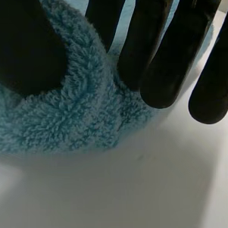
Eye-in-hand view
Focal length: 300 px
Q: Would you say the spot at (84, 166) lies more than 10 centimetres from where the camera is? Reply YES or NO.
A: YES
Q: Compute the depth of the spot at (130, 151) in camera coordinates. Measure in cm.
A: It's 31 centimetres away.
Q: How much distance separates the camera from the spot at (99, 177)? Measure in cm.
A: The spot at (99, 177) sits about 28 centimetres away.
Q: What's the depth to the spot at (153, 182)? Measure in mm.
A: Looks like 288 millimetres.
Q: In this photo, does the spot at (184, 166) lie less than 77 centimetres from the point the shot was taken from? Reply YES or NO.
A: YES
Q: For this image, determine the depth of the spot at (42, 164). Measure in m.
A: Estimated at 0.27 metres.
